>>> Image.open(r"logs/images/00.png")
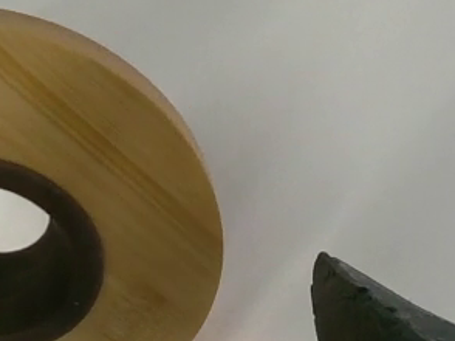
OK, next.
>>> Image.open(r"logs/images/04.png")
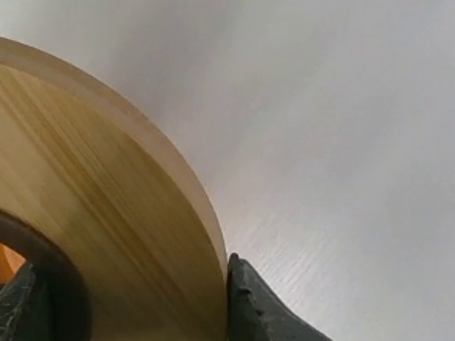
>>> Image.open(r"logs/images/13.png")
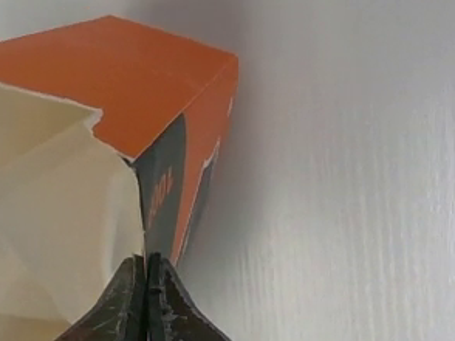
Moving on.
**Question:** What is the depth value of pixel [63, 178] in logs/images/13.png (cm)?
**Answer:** Estimated at 12.4 centimeters.

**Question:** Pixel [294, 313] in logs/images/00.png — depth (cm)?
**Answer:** Around 38.4 centimeters.

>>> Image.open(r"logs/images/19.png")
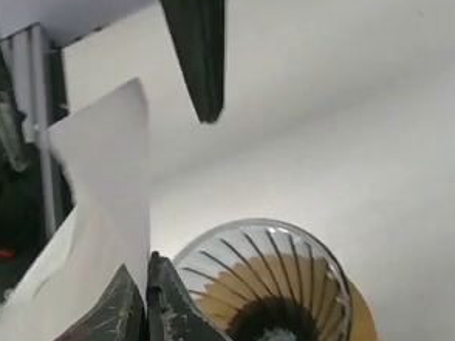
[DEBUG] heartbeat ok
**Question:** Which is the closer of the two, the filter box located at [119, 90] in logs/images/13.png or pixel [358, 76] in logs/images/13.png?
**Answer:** Looks like the filter box located at [119, 90] in logs/images/13.png.

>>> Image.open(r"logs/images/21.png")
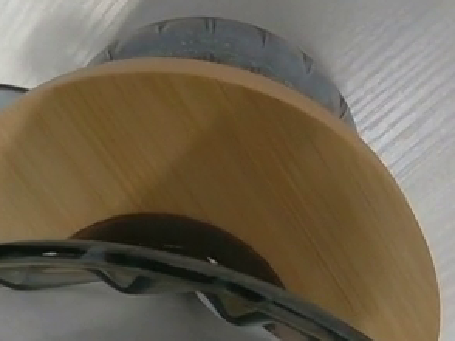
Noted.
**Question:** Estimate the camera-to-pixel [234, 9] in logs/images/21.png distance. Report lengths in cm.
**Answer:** The camera is 21.1 centimeters from pixel [234, 9] in logs/images/21.png.

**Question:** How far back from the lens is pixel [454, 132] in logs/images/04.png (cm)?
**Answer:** It's about 35.3 centimeters away.

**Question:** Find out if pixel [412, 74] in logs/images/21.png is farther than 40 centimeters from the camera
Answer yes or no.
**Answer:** no

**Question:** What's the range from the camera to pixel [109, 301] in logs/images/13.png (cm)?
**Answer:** Maybe 10.7 centimeters.

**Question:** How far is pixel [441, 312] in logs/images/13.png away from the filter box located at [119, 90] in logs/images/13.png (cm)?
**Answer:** Just about 17.3 centimeters.

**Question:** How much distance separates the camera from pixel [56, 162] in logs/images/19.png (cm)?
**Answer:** Maybe 65.7 centimeters.

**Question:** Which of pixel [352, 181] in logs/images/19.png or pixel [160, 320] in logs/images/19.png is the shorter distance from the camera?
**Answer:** Pixel [160, 320] in logs/images/19.png, it seems.

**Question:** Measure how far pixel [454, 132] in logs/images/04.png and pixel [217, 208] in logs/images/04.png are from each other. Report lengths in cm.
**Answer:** roughly 13.9 centimeters

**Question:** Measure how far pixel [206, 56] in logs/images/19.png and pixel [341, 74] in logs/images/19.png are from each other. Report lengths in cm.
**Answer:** It comes to 41.5 centimeters.

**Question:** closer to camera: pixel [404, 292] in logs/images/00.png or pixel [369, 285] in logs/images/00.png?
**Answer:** The closer one is pixel [369, 285] in logs/images/00.png.

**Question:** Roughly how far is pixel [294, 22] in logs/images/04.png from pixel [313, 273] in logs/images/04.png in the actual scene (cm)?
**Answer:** Roughly 14.2 centimeters in a straight line.

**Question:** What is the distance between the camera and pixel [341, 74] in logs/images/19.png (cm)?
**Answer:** Approximately 58.5 centimeters.

